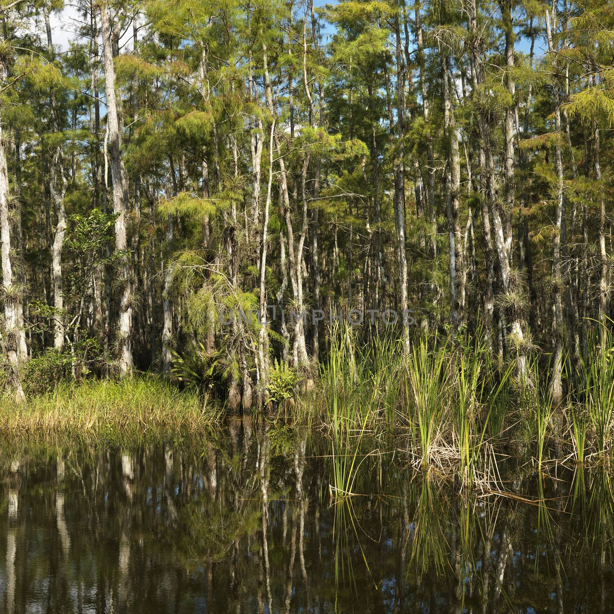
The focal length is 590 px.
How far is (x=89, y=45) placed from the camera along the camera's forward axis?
1976cm

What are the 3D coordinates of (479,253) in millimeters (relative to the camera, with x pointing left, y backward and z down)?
(-8054, -27486, -2510)

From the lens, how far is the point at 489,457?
249 inches

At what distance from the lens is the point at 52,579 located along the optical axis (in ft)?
13.8

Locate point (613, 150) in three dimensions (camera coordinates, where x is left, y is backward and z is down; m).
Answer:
(-9.04, -17.33, -4.59)

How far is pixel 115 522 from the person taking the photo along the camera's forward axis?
5.44 meters

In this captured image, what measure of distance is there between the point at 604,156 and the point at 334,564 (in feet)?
56.6

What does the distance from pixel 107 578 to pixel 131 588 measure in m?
0.26

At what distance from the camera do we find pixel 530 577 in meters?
4.08

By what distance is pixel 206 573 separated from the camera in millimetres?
4305

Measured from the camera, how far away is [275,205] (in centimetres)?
1903

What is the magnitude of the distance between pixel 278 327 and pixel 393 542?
15.3 metres

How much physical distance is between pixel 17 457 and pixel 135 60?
8.74m

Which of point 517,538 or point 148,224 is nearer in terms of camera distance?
point 517,538

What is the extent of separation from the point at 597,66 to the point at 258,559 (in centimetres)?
683

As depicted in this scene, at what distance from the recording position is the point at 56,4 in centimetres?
1667

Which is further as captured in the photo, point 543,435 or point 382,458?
point 382,458

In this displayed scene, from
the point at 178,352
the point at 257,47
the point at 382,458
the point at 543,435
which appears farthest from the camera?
the point at 178,352

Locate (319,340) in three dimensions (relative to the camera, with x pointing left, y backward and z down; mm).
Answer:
(-513, -24166, 1377)

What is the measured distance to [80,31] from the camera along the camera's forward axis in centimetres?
1958

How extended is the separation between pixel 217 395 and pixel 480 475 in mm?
7956

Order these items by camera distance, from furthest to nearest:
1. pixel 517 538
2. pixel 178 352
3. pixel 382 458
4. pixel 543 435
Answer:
pixel 178 352 > pixel 382 458 > pixel 543 435 > pixel 517 538

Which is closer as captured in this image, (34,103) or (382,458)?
(382,458)
